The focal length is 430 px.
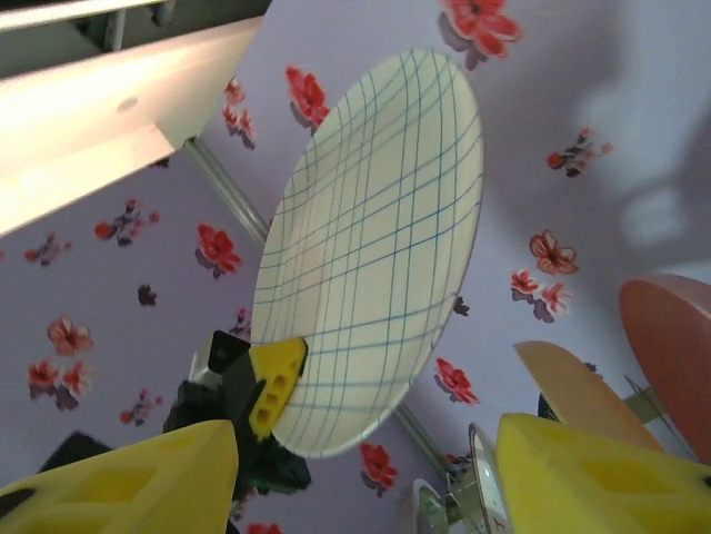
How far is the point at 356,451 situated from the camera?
0.931m

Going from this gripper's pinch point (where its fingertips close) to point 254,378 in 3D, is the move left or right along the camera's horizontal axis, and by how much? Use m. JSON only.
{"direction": "left", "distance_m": 0.067}

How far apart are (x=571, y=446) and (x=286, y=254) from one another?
29.8 cm

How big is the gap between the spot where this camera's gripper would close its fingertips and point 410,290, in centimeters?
11.9

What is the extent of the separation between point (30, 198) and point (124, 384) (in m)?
2.621

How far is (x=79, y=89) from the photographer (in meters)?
2.326

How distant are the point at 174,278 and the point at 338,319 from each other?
66.5 centimetres

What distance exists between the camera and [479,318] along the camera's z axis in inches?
28.18

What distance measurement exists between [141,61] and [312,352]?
9.248 feet

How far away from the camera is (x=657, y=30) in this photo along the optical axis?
1.276 ft

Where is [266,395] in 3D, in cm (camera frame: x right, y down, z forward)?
(-5.8, 8.0, 27.1)

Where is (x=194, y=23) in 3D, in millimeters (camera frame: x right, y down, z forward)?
(-1052, -1567, 2755)

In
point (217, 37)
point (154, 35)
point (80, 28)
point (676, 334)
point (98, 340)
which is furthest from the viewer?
point (217, 37)

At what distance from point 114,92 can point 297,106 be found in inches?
96.14

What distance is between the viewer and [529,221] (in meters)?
0.569

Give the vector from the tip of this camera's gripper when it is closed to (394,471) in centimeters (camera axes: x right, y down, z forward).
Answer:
(8.0, 41.8, 87.2)

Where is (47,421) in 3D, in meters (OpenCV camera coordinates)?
(-0.483, 0.237, 0.663)

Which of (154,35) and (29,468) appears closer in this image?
(29,468)

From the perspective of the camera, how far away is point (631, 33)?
1.315 ft

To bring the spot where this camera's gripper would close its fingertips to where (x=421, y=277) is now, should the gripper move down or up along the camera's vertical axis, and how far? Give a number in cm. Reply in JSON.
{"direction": "up", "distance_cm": 3.2}

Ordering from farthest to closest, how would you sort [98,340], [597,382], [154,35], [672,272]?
[154,35], [98,340], [672,272], [597,382]

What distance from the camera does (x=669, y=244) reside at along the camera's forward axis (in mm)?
479

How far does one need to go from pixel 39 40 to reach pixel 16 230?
6.916 feet

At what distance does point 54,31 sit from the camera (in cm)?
224.1

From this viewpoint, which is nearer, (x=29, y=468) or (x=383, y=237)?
(x=383, y=237)

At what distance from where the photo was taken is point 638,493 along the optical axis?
0.060 m
